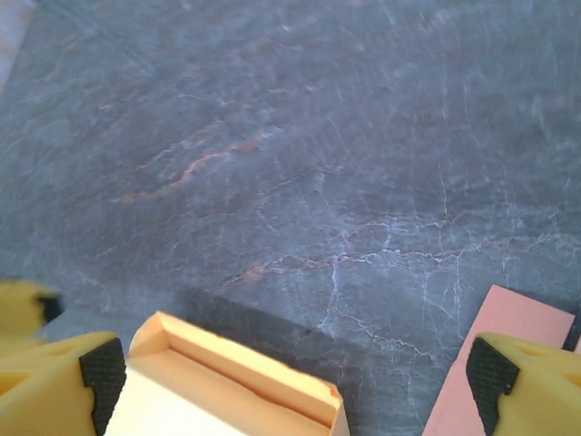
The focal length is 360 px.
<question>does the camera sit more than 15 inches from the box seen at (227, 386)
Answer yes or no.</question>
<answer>No</answer>
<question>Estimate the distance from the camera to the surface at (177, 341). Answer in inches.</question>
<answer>9.8</answer>
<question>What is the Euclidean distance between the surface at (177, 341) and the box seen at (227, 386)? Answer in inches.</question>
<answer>2.1</answer>
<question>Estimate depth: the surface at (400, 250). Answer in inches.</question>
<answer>8.1</answer>
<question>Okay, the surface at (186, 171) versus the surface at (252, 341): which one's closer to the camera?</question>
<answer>surface at (252, 341)</answer>
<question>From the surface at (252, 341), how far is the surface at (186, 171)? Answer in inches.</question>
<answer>6.1</answer>
